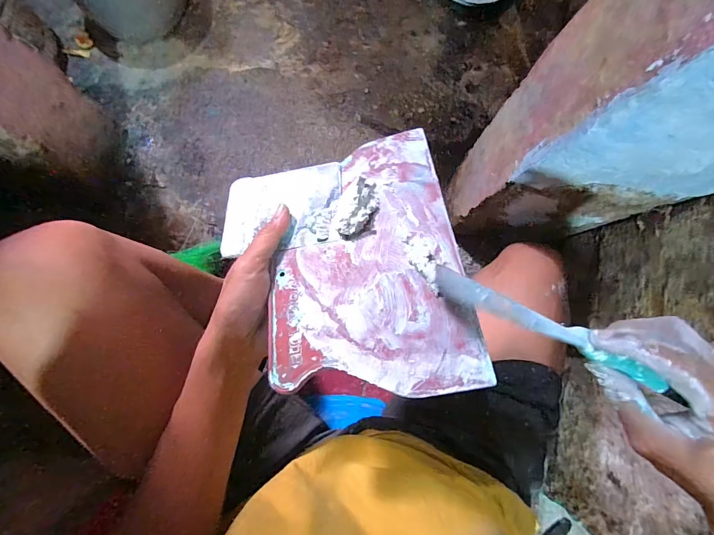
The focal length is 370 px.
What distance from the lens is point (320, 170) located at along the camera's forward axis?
31.8 cm

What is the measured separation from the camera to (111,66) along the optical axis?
29.72 inches

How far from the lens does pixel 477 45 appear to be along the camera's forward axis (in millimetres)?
833

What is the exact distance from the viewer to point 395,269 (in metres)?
0.26

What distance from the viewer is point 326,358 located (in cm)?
24.7

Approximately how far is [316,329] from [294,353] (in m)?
0.02

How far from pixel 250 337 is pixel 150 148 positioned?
60.6 centimetres

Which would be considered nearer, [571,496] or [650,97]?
[650,97]

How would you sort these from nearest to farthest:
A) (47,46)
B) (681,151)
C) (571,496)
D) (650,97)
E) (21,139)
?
1. (650,97)
2. (681,151)
3. (21,139)
4. (571,496)
5. (47,46)

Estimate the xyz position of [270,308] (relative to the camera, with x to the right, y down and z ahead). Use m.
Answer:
(-0.065, 0.031, 0.279)

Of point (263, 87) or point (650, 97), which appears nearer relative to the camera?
point (650, 97)

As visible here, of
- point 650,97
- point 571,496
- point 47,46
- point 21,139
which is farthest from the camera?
point 47,46

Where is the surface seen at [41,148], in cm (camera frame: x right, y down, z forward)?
(-47.0, -17.7, 55.1)

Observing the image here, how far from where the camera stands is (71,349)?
0.27m

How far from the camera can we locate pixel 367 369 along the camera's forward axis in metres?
0.24

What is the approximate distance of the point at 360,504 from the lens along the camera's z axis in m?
0.32

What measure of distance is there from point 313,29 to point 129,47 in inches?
15.08

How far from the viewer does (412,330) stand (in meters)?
0.24

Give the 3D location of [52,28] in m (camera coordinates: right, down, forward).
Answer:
(-0.607, -0.476, 0.736)

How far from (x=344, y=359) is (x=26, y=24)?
0.87m

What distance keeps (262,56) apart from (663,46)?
0.74 metres

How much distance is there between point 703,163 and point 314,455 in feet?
1.41

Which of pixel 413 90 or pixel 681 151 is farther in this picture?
pixel 413 90
